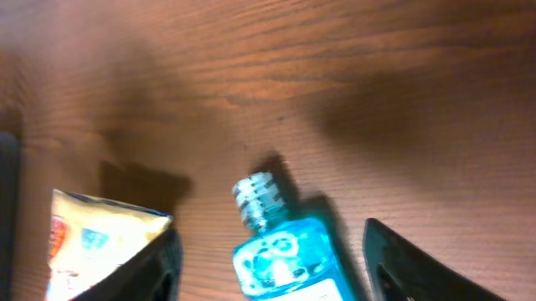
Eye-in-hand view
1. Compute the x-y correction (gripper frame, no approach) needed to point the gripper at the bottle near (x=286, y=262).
1.2 cm right, then 6.2 cm down
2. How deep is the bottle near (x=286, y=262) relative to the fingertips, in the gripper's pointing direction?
roughly 5.2 cm
